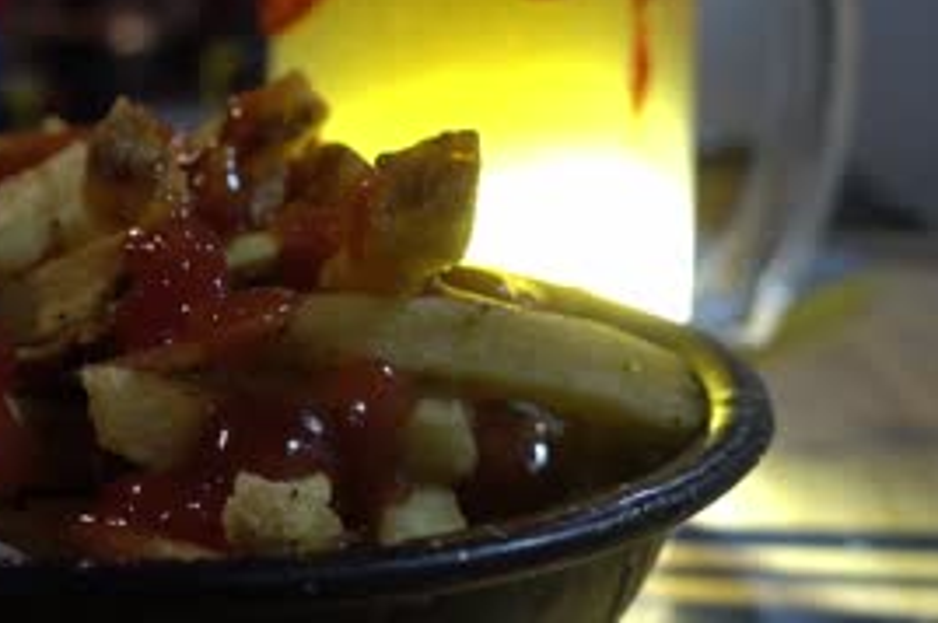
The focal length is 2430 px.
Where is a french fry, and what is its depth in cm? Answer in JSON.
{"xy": [505, 355], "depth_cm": 33.2}
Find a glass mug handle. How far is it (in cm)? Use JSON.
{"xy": [796, 75], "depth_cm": 53.0}
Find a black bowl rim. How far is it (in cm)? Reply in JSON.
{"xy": [334, 572], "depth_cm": 30.5}
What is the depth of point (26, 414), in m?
0.331
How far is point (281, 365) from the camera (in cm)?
33.3
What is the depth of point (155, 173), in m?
0.345
